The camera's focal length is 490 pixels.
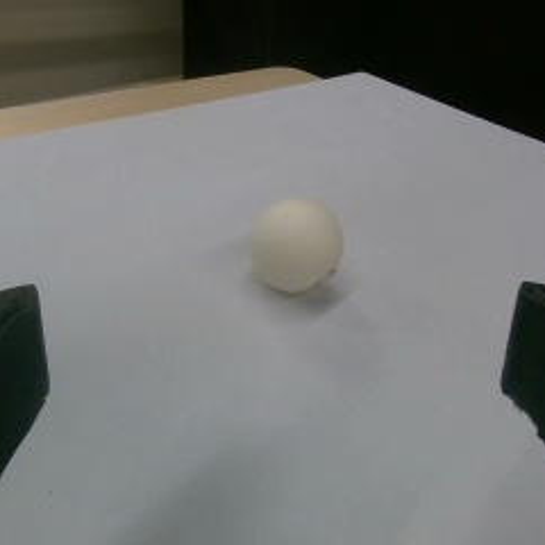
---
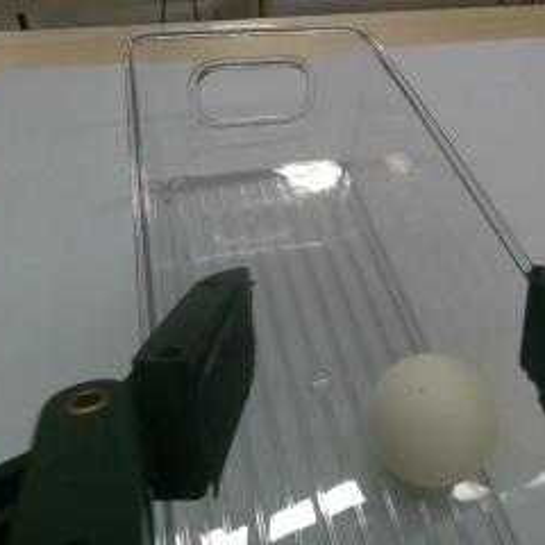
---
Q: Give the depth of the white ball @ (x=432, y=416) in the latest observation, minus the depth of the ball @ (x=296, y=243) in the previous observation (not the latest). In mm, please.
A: -49 millimeters
